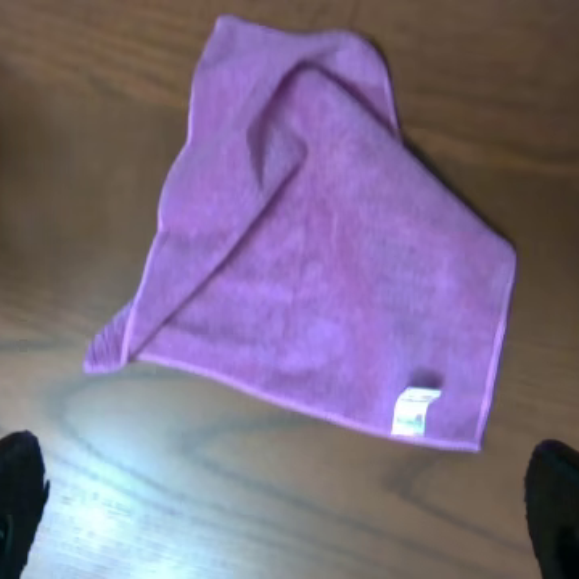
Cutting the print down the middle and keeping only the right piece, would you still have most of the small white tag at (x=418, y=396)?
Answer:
yes
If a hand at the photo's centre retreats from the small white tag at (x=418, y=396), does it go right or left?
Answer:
left
